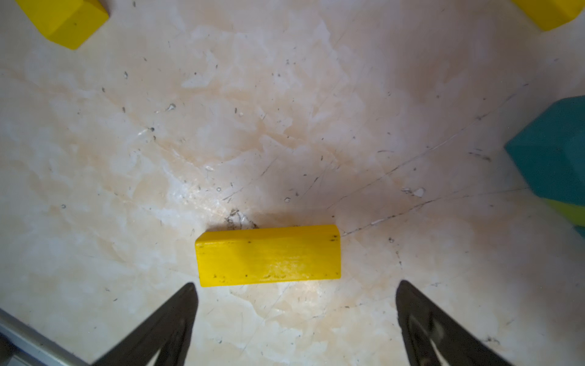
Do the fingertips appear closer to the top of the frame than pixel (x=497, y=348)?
Yes.
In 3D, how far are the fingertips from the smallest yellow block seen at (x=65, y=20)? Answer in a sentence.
The fingertips are 6.9 in from the smallest yellow block seen at (x=65, y=20).
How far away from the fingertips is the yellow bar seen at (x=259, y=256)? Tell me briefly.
roughly 1.6 in
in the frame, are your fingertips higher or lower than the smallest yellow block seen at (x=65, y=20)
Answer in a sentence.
The fingertips are lower in the frame.
